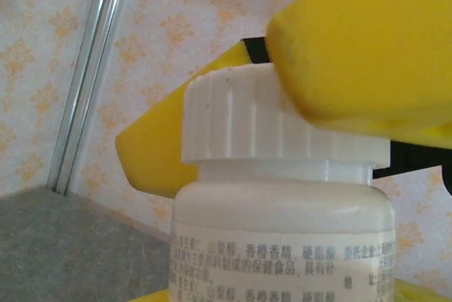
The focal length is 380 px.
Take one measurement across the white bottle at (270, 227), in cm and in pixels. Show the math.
Real size ≈ 3.9 cm
Endpoints: (172, 227), (393, 227)
Apparent size = 393 − 172 = 221 px
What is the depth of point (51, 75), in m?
0.606
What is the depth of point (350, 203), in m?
0.061
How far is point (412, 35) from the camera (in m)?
0.048
